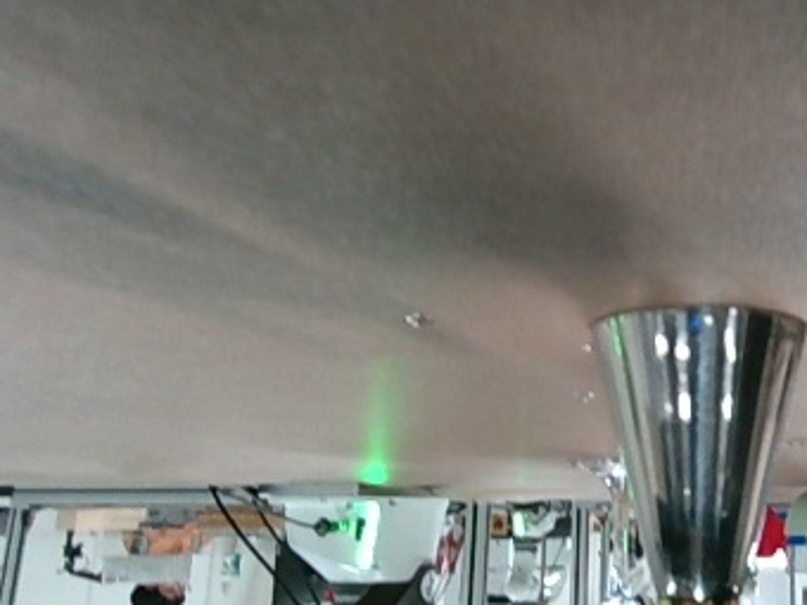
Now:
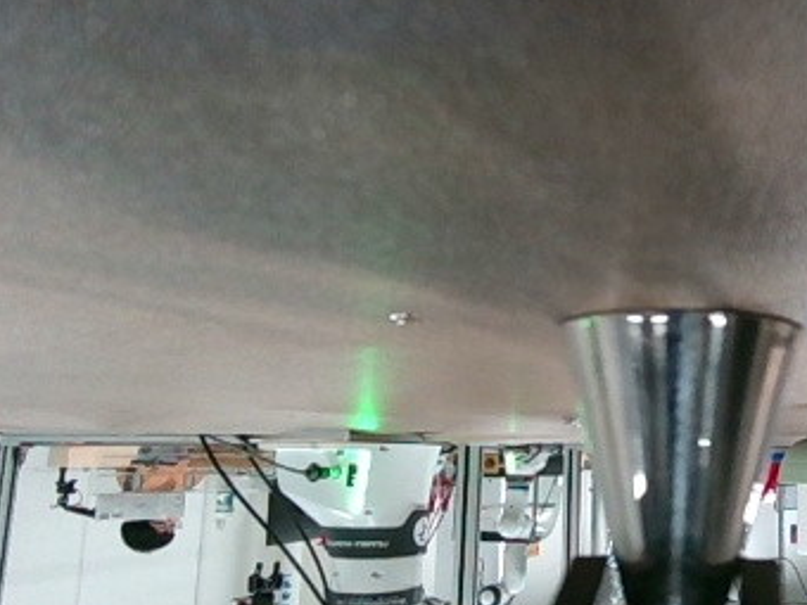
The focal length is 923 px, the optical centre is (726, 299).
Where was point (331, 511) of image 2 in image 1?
[339, 565]
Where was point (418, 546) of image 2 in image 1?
[426, 601]
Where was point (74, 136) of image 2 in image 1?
[159, 116]
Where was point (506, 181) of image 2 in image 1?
[501, 159]
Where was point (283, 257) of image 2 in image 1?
[313, 245]
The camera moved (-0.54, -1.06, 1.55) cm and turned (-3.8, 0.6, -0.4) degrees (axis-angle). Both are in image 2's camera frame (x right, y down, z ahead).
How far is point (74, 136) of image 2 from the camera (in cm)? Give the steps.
Match in image 1: (159, 116)
Lens distortion: too large to triangulate
Depth by eye ≈ 6.5 cm
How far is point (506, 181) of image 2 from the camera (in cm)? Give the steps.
Match in image 1: (501, 159)
Lens distortion: small
Corrected for the turn = (501, 159) rotated by (3.8, -0.6, 0.4) degrees = (489, 94)
Parallax in y = 94 − 181 = -87 px
Pixels from centre = 94 − 299 = -205 px
Depth = (focal length × move down − pixels from centre × move ahead) / parallax = (923 × (-1.06) − (-205) × 1.55) / (-87) = (-978.38 − (-317.75)) / (-87) = -660.63 / (-87) = 7.6 cm
